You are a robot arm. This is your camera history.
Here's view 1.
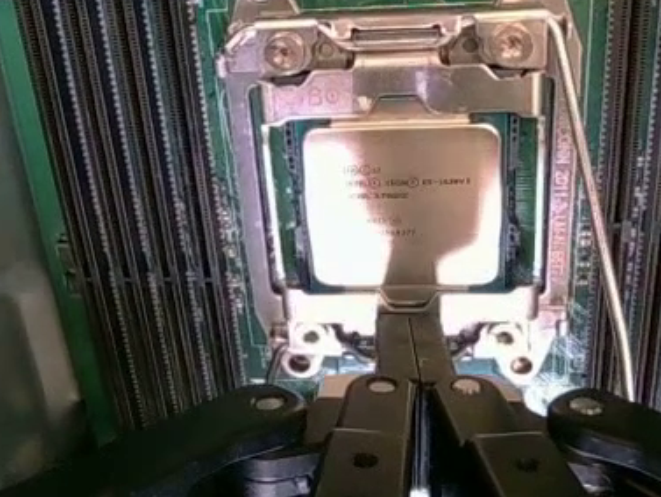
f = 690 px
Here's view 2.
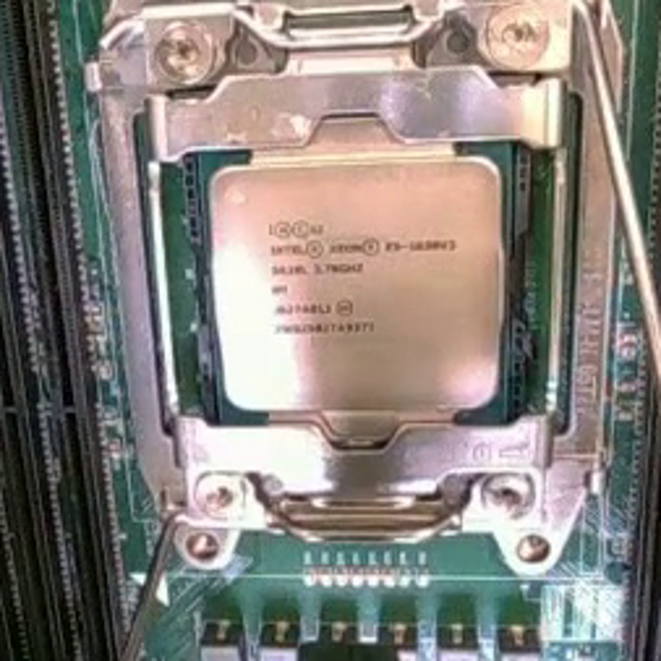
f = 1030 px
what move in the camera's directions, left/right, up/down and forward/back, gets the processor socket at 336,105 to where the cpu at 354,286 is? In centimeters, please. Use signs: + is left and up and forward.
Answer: (-0.3, -2.5, 0.8)
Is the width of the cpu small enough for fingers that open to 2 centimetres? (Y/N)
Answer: N
